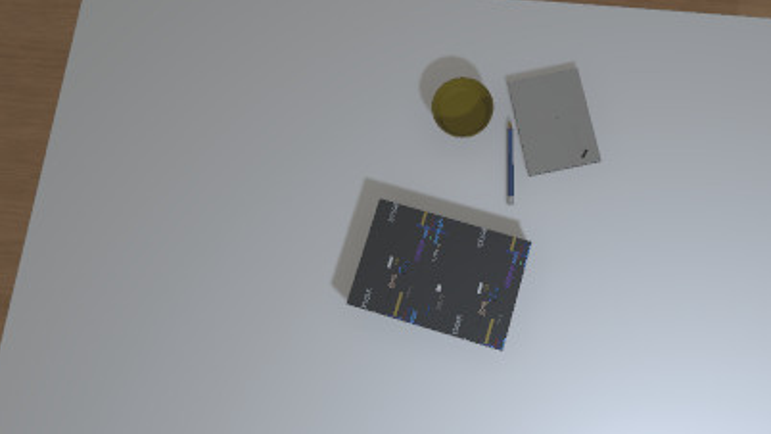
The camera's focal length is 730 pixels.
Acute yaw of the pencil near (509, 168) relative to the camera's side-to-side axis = 88 deg
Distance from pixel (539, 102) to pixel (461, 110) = 11.6 centimetres
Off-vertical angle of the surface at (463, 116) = 90 deg
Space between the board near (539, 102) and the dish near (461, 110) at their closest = 3.2 centimetres
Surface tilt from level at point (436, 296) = 0 deg
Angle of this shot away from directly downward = 11 deg
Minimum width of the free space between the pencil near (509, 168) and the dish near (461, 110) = 2.9 centimetres
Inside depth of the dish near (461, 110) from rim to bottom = 2.9 centimetres
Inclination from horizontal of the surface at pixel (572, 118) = 0 deg
